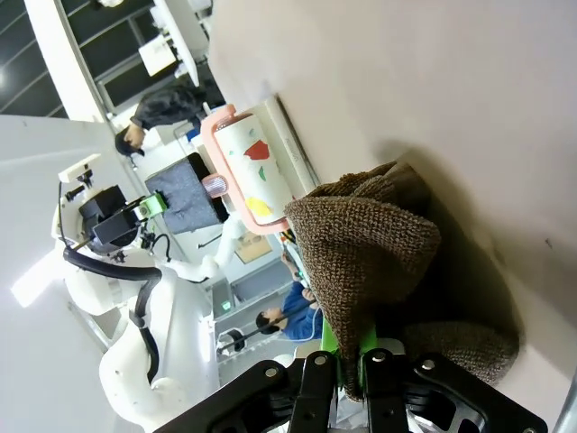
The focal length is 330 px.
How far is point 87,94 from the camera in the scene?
4.779 metres

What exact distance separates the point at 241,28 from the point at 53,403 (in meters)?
2.304

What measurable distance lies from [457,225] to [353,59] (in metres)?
0.083

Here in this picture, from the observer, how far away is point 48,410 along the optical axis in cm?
142.3

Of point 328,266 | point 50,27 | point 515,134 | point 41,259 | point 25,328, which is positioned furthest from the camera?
point 50,27

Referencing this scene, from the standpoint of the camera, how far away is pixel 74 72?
4588mm

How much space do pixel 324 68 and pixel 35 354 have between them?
236.7cm

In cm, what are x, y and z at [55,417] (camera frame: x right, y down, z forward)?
(-142.9, 119.2, 144.6)

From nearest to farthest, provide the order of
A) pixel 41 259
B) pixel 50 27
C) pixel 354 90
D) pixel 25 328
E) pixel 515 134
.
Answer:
pixel 515 134 < pixel 354 90 < pixel 25 328 < pixel 41 259 < pixel 50 27

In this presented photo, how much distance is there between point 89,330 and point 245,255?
166.4 cm

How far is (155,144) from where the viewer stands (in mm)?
5271

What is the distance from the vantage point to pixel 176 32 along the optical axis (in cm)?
121.3

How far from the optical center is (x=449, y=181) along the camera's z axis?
0.365ft

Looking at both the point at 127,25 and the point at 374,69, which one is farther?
the point at 127,25

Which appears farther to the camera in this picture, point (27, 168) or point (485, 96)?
point (27, 168)

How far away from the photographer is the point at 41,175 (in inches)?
102.05

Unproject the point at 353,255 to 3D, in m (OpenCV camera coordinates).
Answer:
(0.024, 0.010, 0.109)

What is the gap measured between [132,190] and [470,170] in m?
5.483

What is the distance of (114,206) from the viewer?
41.5 centimetres

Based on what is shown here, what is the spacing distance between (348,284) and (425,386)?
4.2 centimetres

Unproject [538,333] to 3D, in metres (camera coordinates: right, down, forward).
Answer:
(0.093, 0.039, 0.090)

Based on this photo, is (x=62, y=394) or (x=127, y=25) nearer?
(x=62, y=394)

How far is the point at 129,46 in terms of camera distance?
16.444 feet
